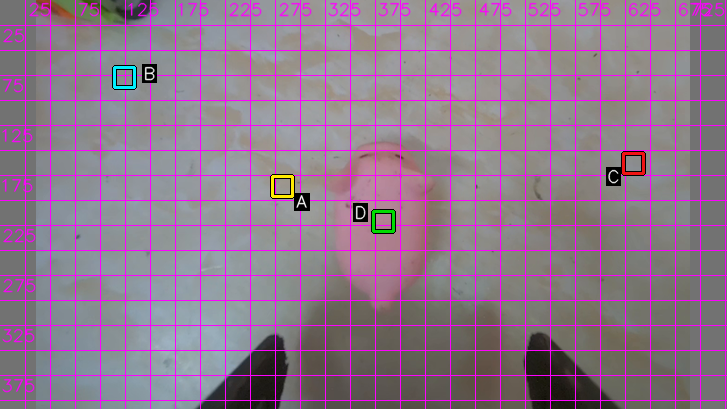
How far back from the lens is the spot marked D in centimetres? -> It's 9.3 cm away.
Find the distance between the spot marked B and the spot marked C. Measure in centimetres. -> I'd say 20.4 cm.
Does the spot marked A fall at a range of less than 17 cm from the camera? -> Yep
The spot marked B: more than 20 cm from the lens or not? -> Nope
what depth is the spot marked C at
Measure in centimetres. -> Roughly 11.3 cm from the viewpoint.
